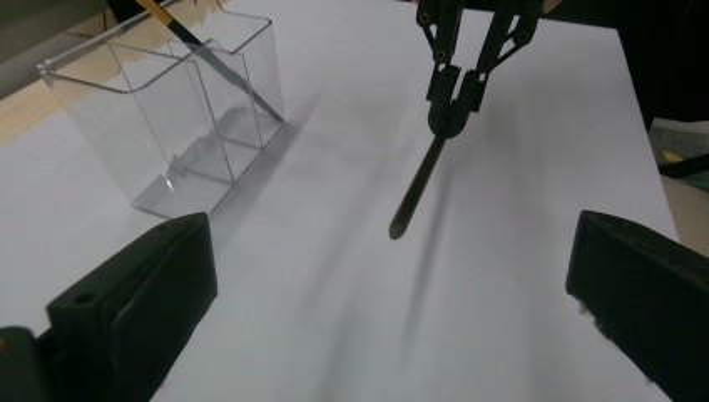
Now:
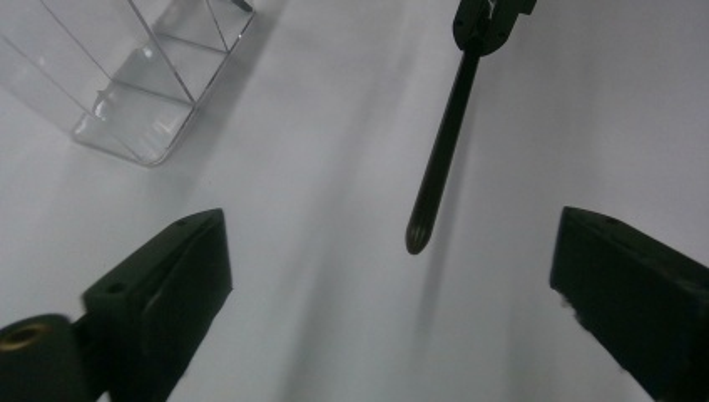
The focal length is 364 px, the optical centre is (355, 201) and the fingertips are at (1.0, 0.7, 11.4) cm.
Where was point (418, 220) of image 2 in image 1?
[400, 220]
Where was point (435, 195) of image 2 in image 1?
[413, 200]
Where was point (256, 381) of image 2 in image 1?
out of view
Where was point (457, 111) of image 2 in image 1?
[428, 165]
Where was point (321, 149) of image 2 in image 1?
[333, 216]
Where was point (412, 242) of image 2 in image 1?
[393, 233]
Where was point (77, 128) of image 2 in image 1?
[139, 198]
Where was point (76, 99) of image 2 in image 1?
[141, 180]
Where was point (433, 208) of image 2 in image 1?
[410, 210]
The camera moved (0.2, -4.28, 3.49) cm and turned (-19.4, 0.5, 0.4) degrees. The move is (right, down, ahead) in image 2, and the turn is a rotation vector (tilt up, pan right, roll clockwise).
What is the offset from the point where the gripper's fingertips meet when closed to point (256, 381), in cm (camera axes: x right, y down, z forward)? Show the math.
Same point in image 1: out of view, so can't triangulate
Estimated depth ≈ 15.6 cm
Right of the camera = (x - centre x) * depth / focal length = (256 - 355) * 15.6 / 364 = -4.2 cm
Down from the camera = (y - centre y) * depth / focal length = (381 - 201) * 15.6 / 364 = 7.7 cm
Offset = (right, down, depth) - fingertips = (-4.2, 7.7, 15.6) - (1.0, 0.7, 11.4) = (-5.2, 7.0, 4.2) cm
Between the fingers? no
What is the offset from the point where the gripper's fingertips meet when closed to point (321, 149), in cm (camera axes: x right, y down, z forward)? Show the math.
Same point in image 1: (333, 216)
Lens distortion: small
Without the rotation = (333, 216) rotated by (19.4, -0.5, -0.4) degrees = (328, 90)
Parallax in y = 90 - 149 = -59 px
Pixels from centre = 90 - 201 = -111 px
Depth = (focal length * move down - pixels from centre * move ahead) / parallax = (364 * (-4.28) - (-111) * 3.49) / (-59) = (-1557.92 - (-387.39)) / (-59) = -1170.53 / (-59) = 19.8 cm
Right of the camera = (x - centre x) * depth / focal length = (321 - 355) * 19.8 / 364 = -1.8 cm
Down from the camera = (y - centre y) * depth / focal length = (149 - 201) * 19.8 / 364 = -2.8 cm
Offset = (right, down, depth) - fingertips = (-1.8, -2.8, 19.8) - (1.0, 0.7, 11.4) = (-2.8, -3.5, 8.4) cm
Between the fingers? no
